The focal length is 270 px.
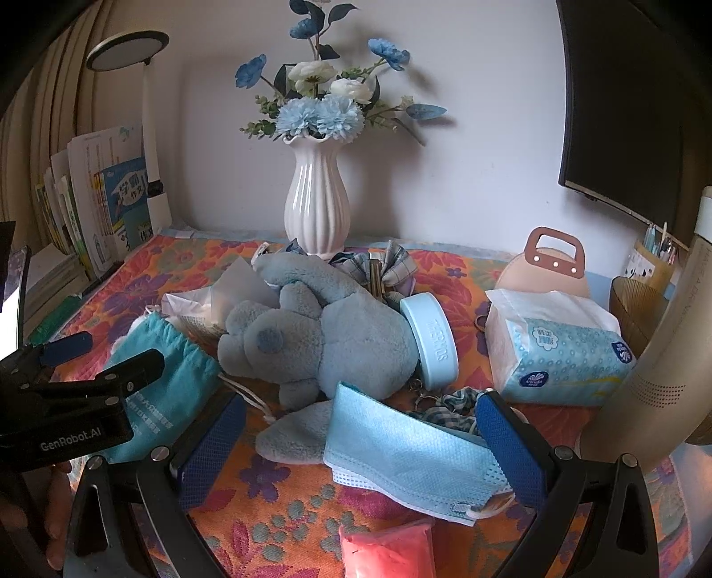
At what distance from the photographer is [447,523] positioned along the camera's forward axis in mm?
114

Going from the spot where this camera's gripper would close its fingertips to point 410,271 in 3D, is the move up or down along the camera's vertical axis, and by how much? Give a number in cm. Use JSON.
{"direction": "up", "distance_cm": 7.6}

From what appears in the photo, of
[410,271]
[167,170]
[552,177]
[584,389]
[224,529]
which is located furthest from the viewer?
[167,170]

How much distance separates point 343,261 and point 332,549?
226 millimetres

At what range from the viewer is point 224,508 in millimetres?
114

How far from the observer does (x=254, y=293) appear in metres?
0.187

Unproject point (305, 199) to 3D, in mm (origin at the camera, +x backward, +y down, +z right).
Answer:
(-323, -147, -69)

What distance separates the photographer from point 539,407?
17.4 centimetres

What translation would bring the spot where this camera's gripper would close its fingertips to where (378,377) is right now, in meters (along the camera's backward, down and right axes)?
(-0.035, 0.002, 0.011)

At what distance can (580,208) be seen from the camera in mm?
364

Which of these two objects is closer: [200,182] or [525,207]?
[525,207]

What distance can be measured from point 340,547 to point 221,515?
0.227 feet

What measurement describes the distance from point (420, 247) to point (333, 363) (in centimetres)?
30.8

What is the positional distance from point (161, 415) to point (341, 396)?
0.128 m

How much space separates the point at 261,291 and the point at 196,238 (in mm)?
354

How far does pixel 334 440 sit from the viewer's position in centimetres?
12.7

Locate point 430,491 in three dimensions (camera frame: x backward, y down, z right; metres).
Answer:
(-0.103, 0.080, 0.032)

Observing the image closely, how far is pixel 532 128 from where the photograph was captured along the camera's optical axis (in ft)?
1.018

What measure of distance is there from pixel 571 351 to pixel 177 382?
0.274 metres

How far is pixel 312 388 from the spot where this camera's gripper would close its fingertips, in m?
0.052

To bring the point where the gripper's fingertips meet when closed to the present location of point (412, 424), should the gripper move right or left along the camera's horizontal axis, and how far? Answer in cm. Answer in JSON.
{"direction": "right", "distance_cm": 2.2}

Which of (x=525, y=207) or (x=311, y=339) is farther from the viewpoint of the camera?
(x=525, y=207)

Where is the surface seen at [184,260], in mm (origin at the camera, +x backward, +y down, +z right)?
(-375, -89, -285)

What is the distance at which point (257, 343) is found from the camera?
154 mm

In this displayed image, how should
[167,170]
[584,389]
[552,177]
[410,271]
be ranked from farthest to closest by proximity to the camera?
[167,170]
[552,177]
[410,271]
[584,389]

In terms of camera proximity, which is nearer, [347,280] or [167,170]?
[347,280]

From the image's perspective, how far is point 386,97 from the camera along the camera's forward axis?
330 mm
